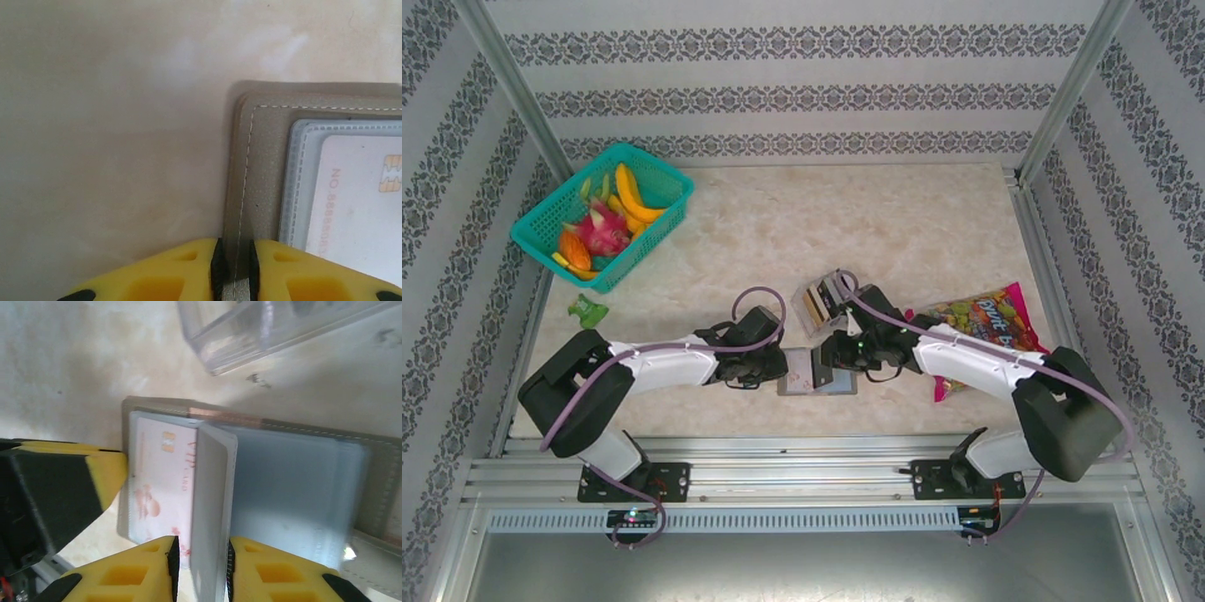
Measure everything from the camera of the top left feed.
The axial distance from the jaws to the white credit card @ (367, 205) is 0.5 inches.
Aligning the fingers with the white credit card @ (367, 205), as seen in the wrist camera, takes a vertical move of 0.3 inches up.
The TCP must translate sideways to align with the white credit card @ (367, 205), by 1.5 inches right.
